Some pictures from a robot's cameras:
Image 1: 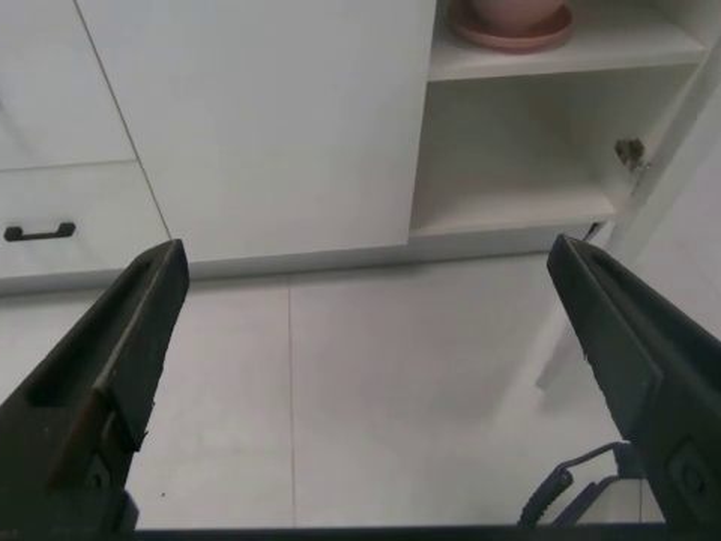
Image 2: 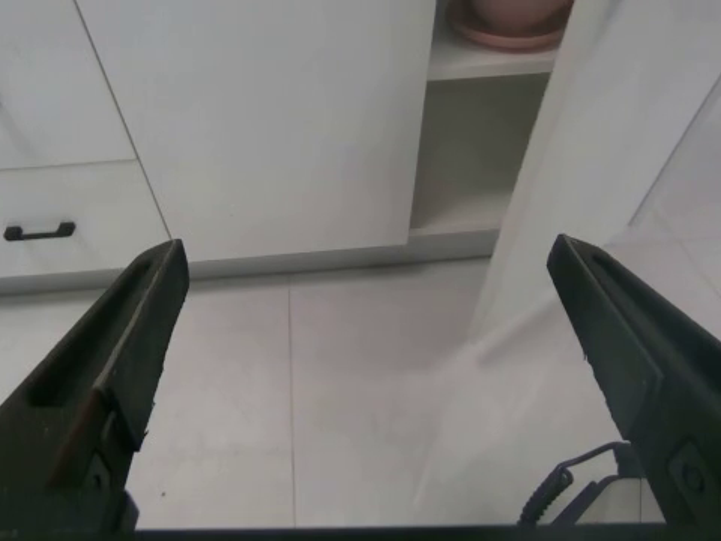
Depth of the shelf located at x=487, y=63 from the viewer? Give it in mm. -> 640 mm.
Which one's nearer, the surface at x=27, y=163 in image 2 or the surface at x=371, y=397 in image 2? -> The surface at x=27, y=163 in image 2.
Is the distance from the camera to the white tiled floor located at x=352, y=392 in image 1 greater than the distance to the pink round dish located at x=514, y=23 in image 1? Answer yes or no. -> Yes.
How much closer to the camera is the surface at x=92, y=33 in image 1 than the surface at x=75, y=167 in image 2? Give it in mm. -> 122 mm.
